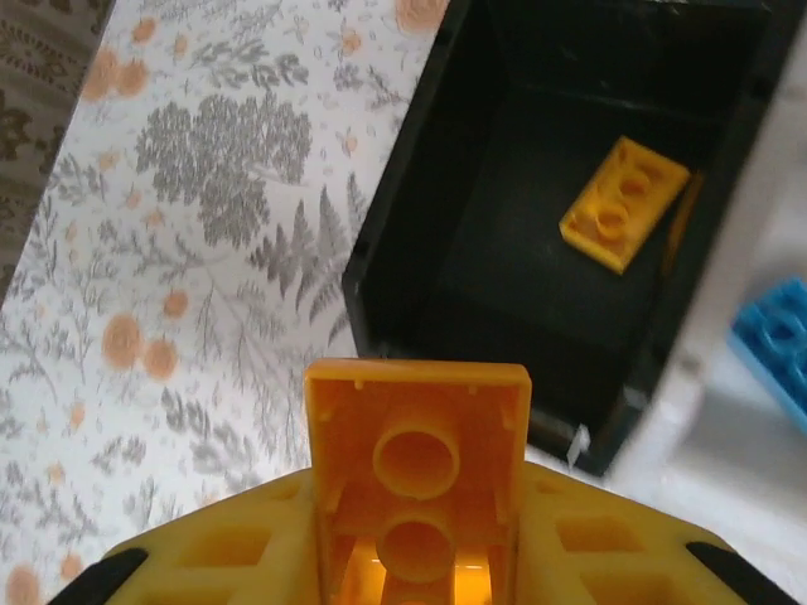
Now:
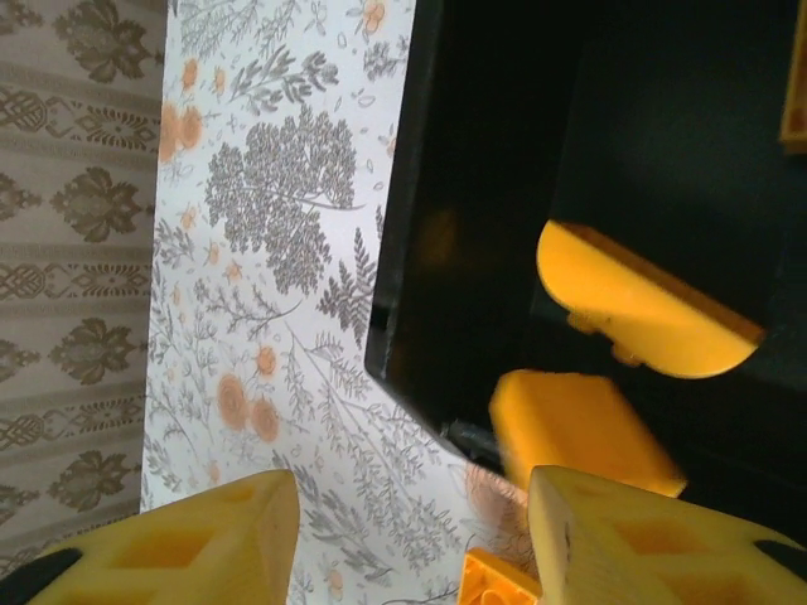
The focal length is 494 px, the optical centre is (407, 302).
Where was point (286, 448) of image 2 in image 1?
[182, 385]
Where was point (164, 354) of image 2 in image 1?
[35, 291]
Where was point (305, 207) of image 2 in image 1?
[252, 175]
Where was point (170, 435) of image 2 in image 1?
[21, 376]
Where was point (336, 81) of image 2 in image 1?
[305, 81]
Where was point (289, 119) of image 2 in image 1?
[251, 99]
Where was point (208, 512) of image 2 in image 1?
on the gripper
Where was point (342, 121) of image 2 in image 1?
[304, 114]
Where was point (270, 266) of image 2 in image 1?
[201, 219]
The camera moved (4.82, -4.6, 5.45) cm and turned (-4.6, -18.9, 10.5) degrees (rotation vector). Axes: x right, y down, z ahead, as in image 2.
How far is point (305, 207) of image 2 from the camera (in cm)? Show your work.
Same point in image 1: (252, 175)
Lens distortion: small
With the camera's turn undone = (252, 175) rotated by (4.6, 18.9, -10.5) degrees = (394, 155)
Disparity in x = 394 − 305 = 89 px
Pixels from centre = 394 − 407 = -13 px
Depth = (focal length × move right − pixels from centre × move ahead) / disparity = (494 × 4.82 − (-13) × 5.45) / 89 = (2381.08 − (-70.85)) / 89 = 2451.93 / 89 = 27.5 cm
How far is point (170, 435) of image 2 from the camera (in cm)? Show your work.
Same point in image 1: (21, 376)
Lens distortion: small
With the camera's turn undone = (21, 376) rotated by (4.6, 18.9, -10.5) degrees = (250, 371)
Disparity in x = 250 − 170 = 80 px
Pixels from centre = 250 − 407 = -157 px
Depth = (focal length × move right − pixels from centre × move ahead) / disparity = (494 × 4.82 − (-157) × 5.45) / 80 = (2381.08 − (-855.65)) / 80 = 3236.73 / 80 = 40.5 cm
